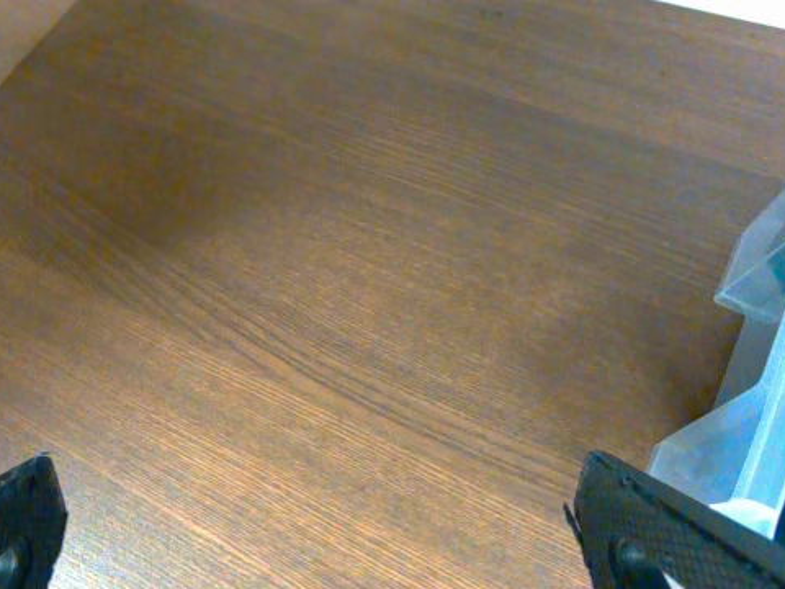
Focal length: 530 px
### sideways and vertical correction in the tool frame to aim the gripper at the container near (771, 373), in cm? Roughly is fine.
right by 17cm, then down by 4cm

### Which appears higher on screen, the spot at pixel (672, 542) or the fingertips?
the fingertips

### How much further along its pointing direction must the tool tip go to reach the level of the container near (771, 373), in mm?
~93mm

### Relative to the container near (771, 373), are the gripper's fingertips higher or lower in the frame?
lower

